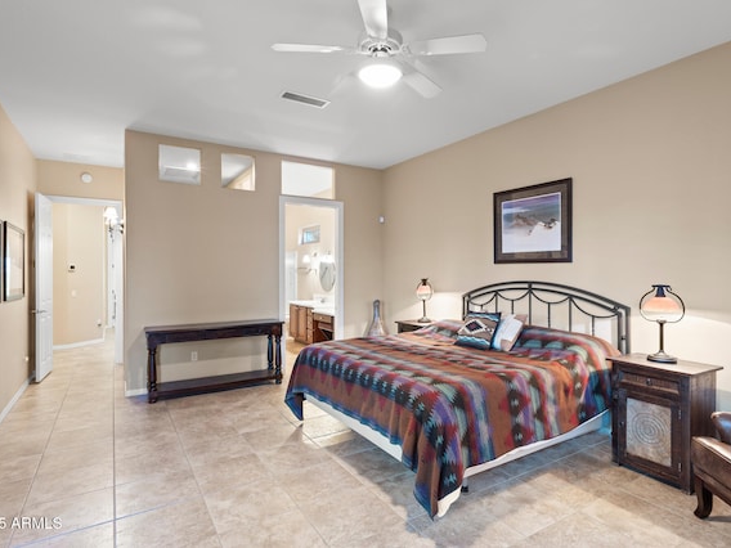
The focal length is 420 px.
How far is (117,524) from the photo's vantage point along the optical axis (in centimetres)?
242

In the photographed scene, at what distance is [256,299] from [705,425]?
473 cm

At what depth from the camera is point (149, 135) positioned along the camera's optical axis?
4.94 metres

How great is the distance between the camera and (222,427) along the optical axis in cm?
388

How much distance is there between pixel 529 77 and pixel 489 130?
128cm

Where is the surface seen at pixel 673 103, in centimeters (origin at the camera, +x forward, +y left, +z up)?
(314, -235, 130)

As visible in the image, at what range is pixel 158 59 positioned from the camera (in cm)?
323

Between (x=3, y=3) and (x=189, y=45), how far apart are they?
100 cm

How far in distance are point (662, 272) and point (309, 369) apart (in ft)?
9.76

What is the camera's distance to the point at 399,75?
276 cm

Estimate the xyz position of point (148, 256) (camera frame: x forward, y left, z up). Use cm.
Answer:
(496, 248, 20)

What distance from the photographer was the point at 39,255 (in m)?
5.54

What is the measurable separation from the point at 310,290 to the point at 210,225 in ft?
11.9

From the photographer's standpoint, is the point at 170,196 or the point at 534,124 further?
the point at 170,196

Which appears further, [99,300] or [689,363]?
[99,300]

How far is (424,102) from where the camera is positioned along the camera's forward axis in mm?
3980

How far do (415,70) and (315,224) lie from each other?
551 cm

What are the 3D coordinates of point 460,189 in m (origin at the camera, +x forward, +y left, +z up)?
(5.15, -1.16, 1.03)

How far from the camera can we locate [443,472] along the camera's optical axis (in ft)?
7.40

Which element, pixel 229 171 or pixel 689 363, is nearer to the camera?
pixel 689 363

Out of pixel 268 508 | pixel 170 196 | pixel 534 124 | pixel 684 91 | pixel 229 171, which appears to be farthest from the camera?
pixel 229 171

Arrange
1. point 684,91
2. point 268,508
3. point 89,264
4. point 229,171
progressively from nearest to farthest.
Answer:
point 268,508 < point 684,91 < point 229,171 < point 89,264

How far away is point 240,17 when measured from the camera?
106 inches
